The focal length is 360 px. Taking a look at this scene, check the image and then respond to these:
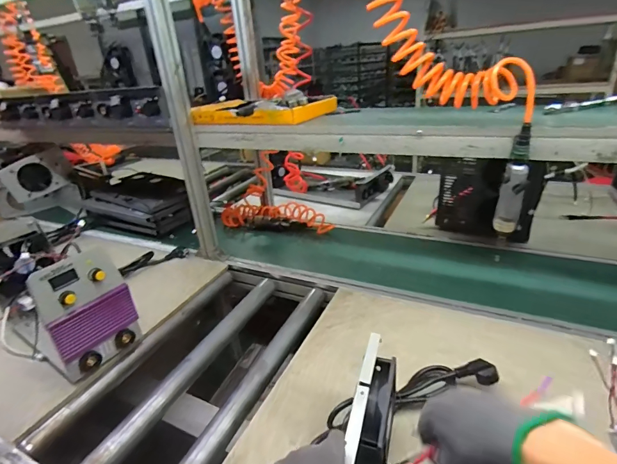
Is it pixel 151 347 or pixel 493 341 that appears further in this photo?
pixel 151 347

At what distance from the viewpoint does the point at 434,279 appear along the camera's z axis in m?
1.151

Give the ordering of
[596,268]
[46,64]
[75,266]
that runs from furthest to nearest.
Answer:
[46,64] → [596,268] → [75,266]

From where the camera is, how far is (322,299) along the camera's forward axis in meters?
0.940

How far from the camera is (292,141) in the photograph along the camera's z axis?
0.864 m

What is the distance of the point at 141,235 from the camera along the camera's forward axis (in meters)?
1.333

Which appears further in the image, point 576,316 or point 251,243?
point 251,243

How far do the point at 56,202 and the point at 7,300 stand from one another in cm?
97.2

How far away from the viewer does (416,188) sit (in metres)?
1.564

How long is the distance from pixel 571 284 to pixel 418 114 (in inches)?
23.46

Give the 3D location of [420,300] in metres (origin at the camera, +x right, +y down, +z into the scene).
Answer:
(0.276, 0.169, 0.879)

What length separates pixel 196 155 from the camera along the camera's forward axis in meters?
1.010

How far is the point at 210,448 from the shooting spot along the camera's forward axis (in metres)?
0.596

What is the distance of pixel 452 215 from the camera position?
3.847 feet

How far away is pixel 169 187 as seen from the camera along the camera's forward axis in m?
1.540

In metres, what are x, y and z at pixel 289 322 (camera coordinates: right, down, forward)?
(-0.045, 0.215, 0.850)

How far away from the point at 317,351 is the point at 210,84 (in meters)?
1.147

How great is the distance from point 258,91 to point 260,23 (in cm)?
24.5

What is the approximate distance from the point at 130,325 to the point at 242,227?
64.5 cm

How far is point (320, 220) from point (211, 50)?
0.759 metres

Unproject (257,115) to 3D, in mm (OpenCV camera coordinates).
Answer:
(-123, -281, 866)

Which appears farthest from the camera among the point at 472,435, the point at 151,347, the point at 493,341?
the point at 151,347

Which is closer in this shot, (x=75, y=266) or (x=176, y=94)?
(x=75, y=266)
